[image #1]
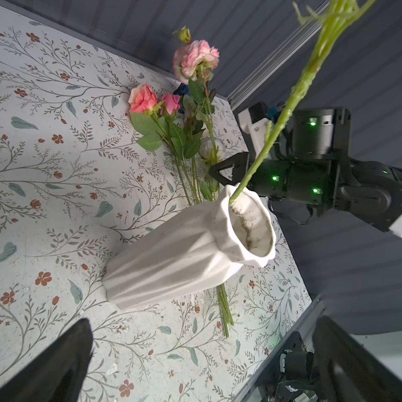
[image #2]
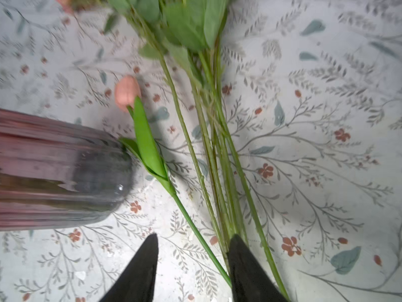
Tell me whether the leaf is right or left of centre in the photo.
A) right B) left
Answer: A
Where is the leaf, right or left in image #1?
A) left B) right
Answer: A
